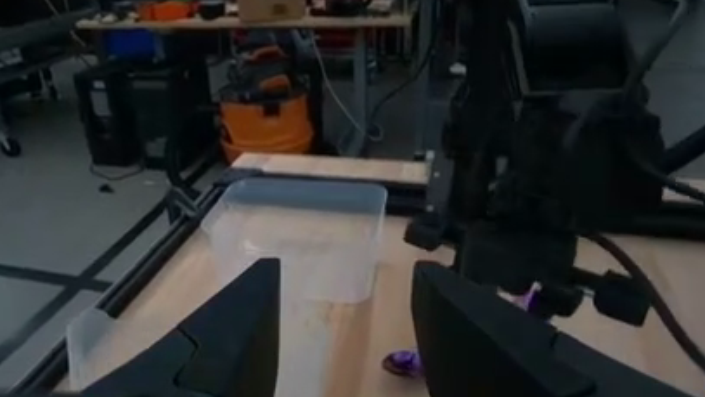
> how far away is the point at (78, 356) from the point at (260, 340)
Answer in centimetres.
50.7 cm
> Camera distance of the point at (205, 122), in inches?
123.8 in
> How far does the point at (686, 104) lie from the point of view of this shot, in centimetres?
367.9 cm
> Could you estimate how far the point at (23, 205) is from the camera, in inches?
106.5 in
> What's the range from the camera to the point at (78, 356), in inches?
19.8 in
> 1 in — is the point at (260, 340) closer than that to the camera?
No
